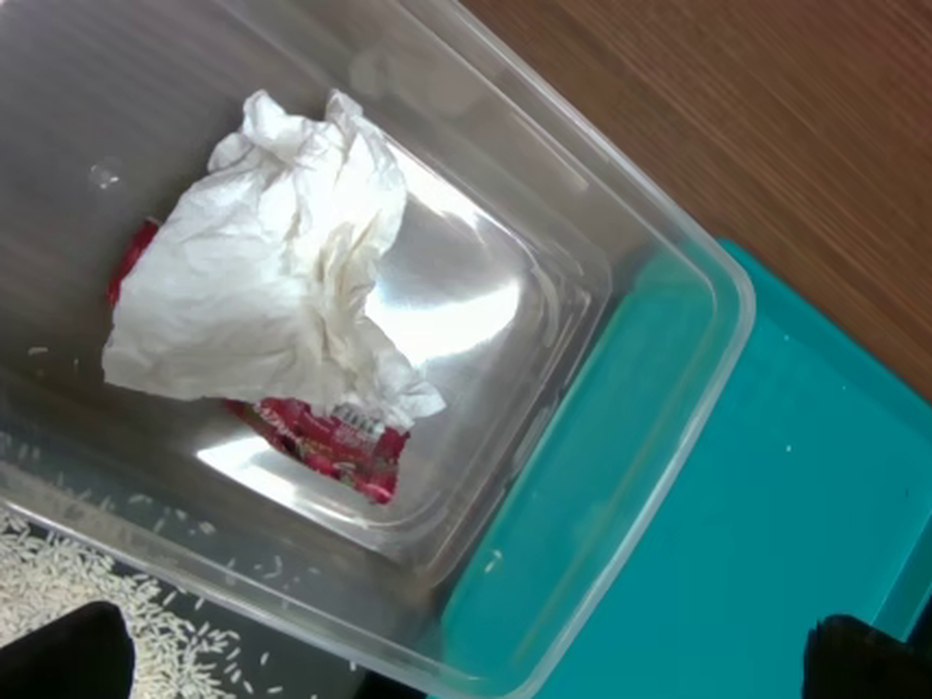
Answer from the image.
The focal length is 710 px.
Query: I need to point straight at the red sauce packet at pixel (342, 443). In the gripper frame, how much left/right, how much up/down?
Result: 2.0 inches left, 2.6 inches down.
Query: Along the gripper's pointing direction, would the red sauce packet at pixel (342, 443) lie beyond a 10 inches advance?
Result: No.
